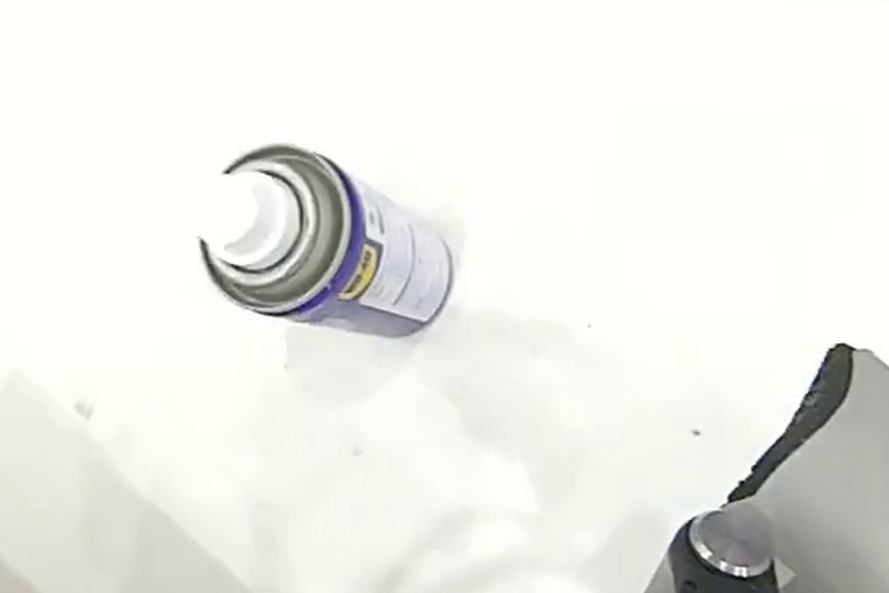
A grasp on the white nozzle seen at <253, 214> requires a jaw opening of about 23 millimeters.
The distance between the lens and the white nozzle seen at <253, 214> is 187 millimeters.
